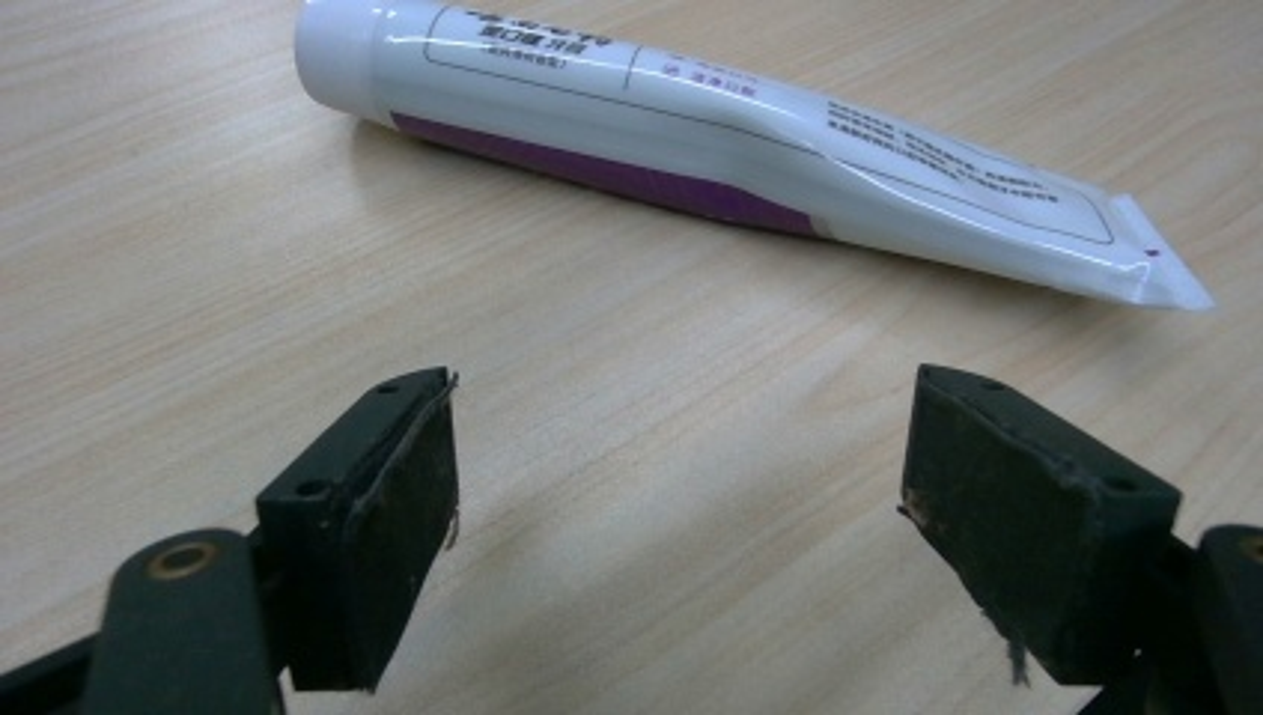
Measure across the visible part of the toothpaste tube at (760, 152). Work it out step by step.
Real span ≈ 20.2 cm
Edge pixels: (295, 36), (1177, 256)
Apparent span = √((1177 - 295)² + (256 - 36)²) = 909 px
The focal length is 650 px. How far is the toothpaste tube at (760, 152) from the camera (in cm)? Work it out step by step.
Distance = focal length · real span / apparent span = 650 · 20.2 / 909 = 14.4 cm
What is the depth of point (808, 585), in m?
0.118
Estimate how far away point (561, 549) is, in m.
0.120
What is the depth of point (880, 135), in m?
0.140
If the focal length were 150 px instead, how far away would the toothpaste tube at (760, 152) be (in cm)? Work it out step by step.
Distance = focal length · real span / apparent span = 150 · 20.2 / 909 = 3.3 cm
